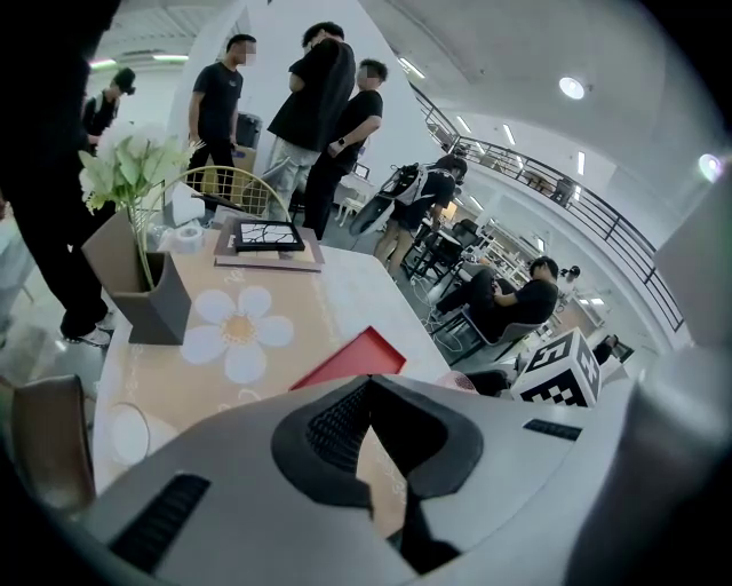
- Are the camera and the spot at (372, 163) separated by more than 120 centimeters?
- Yes.
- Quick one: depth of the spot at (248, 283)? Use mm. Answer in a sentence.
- From where the picture was taken, the spot at (248, 283) is about 289 millimeters away.
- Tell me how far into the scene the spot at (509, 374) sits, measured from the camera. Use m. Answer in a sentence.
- The spot at (509, 374) lies at roughly 0.191 meters from the camera.
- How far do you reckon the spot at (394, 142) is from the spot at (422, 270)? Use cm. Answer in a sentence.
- distance from the spot at (394, 142) to the spot at (422, 270) is roughly 255.0 centimeters
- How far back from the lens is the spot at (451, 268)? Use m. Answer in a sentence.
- The distance from the camera to the spot at (451, 268) is 2.514 meters.
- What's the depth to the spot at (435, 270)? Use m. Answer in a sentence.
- The spot at (435, 270) appears at a camera distance of 2.723 meters.
